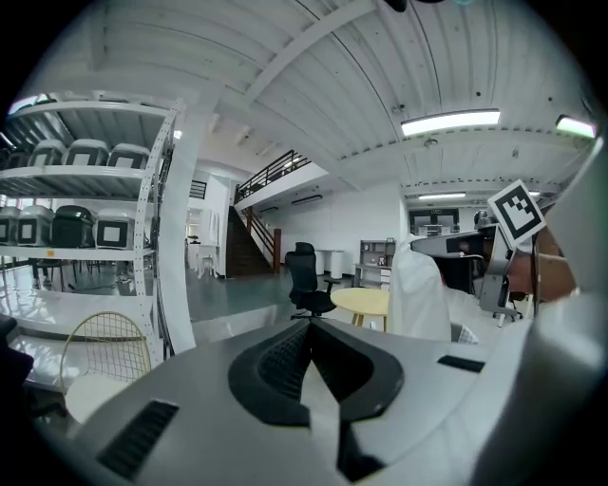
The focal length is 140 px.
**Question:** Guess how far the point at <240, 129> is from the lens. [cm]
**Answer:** 504.8 cm.

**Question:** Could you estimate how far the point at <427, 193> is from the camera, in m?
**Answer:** 2.983 m.

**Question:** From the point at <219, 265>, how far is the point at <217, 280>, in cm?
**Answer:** 39.3 cm.

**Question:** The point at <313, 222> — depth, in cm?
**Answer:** 463.3 cm.

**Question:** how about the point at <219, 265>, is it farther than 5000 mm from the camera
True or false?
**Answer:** False.

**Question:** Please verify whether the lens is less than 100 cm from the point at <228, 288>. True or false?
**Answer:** False.

